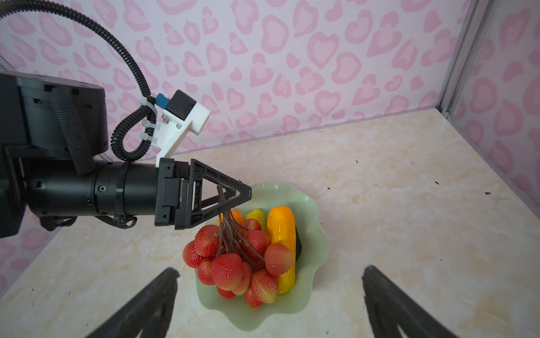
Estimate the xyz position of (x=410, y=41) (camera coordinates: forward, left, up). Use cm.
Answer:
(43.0, -32.3, 27.1)

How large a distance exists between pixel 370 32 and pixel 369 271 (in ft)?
1.673

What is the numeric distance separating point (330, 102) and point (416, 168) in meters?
0.268

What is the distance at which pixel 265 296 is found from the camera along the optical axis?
245 mm

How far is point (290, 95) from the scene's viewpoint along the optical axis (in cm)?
54.3

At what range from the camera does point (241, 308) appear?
10.45 inches

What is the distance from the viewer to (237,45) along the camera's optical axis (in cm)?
47.3

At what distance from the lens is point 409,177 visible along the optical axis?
0.379m

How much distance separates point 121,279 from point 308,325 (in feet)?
1.315

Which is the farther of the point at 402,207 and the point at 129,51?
the point at 129,51

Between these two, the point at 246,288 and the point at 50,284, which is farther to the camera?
the point at 50,284

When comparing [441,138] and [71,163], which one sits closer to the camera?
[71,163]

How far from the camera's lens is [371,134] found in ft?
1.600

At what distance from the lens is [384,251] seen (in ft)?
1.004

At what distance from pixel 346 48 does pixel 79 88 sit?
498mm

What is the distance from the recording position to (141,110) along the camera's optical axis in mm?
201

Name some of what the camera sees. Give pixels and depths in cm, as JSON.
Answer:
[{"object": "pale mint-green wavy-rimmed bowl", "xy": [291, 303], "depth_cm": 25.0}]

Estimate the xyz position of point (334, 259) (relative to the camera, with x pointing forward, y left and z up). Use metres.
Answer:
(0.318, -0.111, -0.143)
